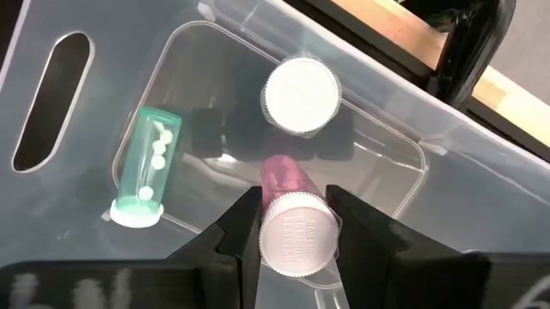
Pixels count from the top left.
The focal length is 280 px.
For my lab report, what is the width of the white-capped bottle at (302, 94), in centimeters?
The width across the white-capped bottle at (302, 94) works out to 2.6 centimeters.
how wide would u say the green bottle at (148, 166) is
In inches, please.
The real-world width of the green bottle at (148, 166) is close to 1.0 inches.
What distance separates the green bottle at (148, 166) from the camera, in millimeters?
The green bottle at (148, 166) sits 156 millimeters from the camera.
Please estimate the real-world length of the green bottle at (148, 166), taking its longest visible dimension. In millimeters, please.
Along its longest axis, the green bottle at (148, 166) measures 67 millimeters.
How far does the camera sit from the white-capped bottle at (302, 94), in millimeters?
Looking through the camera, the white-capped bottle at (302, 94) is about 94 millimeters away.
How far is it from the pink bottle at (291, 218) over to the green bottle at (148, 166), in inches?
The Euclidean distance from the pink bottle at (291, 218) to the green bottle at (148, 166) measures 4.2 inches.
